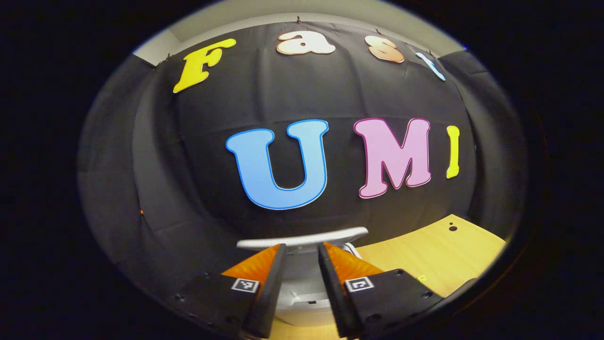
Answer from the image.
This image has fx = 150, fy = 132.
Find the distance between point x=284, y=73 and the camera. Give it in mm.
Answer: Its depth is about 413 millimeters.
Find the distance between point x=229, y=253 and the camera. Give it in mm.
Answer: Its depth is about 592 millimeters.
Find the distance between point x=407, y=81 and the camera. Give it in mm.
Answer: Its depth is about 408 millimeters.
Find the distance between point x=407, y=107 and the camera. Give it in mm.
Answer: Its depth is about 427 millimeters.
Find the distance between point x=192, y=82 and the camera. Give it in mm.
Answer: Its depth is about 394 millimeters.
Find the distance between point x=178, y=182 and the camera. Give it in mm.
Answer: Its depth is about 470 millimeters.
